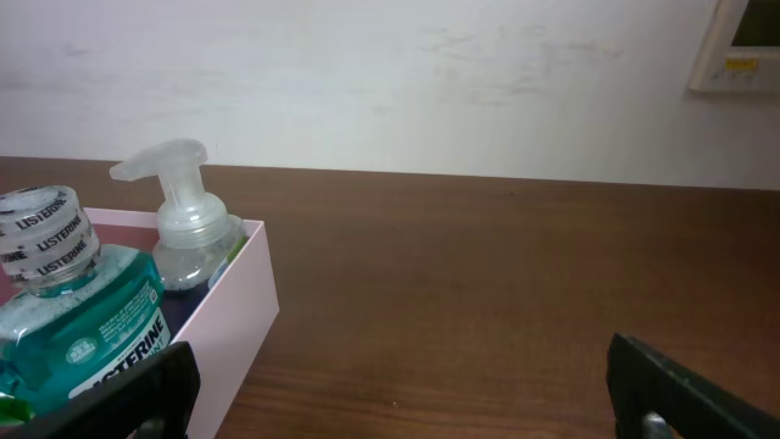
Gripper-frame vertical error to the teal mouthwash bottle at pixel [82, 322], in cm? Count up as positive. -3.8
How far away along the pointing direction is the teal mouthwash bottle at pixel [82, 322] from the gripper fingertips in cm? 6.0
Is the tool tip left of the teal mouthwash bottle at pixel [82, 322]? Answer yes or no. No.
